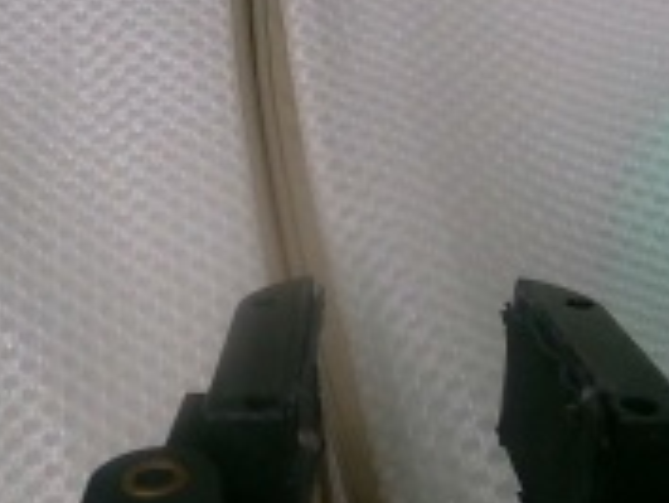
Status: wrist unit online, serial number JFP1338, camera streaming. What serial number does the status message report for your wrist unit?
The reported serial number is JFP1338.
Is distance camera to the point near (x=277, y=107) smaller than 0.4m? Answer in JSON.
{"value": true}
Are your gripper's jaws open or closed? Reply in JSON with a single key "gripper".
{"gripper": "open"}
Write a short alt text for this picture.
Black gripper fingers above a whitish mesh-textured material with a tan strip running along it.
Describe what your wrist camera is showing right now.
A pale, textured mesh-like material fills most of the view, with a tan strip running down it. Two black gripper fingers reach in from the bottom, and there is a faint greenish tint at the right edge.
